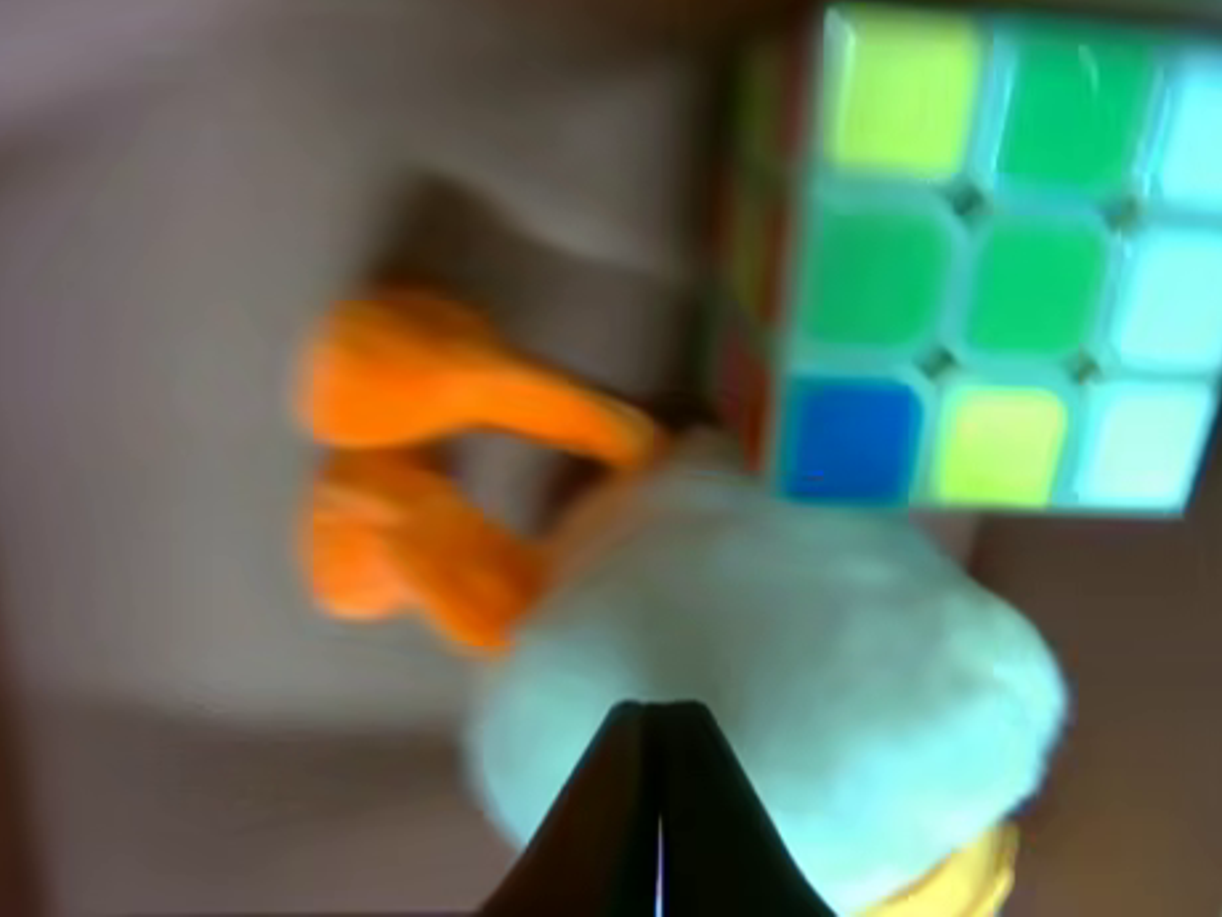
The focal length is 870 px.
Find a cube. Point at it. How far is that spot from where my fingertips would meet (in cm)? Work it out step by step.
Where the fingertips would meet: pixel (644, 751), depth ≈ 9.5 cm
Cube: pixel (1005, 171), depth ≈ 9.2 cm
Forward = object depth − fingertip depth = 9.2 − 9.5 = -0.3 cm
Right of the fingertips ≈ 3.9 cm
Down from the fingertips ≈ -6.3 cm
Total distance = √(forward² + right² + down²) = √((-0.3)² + 3.9² + (-6.3)²) = 7.4 cm
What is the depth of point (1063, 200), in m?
0.09
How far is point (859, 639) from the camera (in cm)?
10.4
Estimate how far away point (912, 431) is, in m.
0.10
